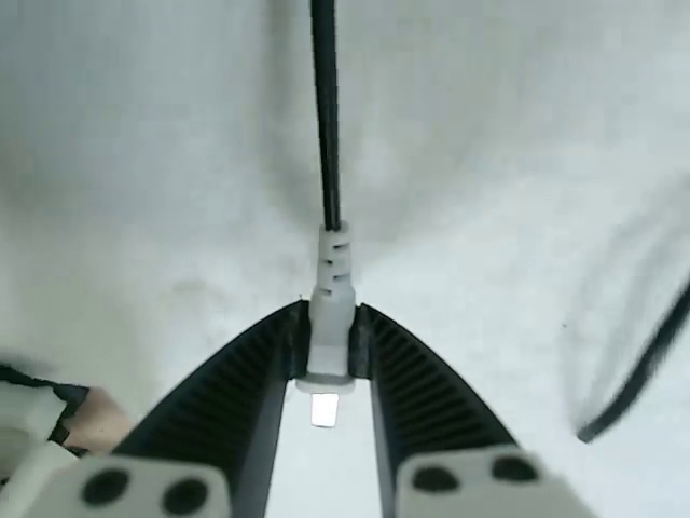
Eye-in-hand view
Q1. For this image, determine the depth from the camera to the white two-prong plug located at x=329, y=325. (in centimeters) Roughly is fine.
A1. Approximately 12 cm.

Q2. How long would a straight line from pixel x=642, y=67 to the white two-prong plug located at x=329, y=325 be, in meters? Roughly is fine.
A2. Approximately 0.09 m.

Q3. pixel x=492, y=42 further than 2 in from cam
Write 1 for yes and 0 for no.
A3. 1

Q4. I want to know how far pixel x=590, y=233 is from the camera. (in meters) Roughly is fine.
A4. Approximately 0.13 m.

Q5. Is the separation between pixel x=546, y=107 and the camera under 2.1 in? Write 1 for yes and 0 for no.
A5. 0

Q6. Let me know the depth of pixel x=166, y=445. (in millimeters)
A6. Approximately 83 mm.

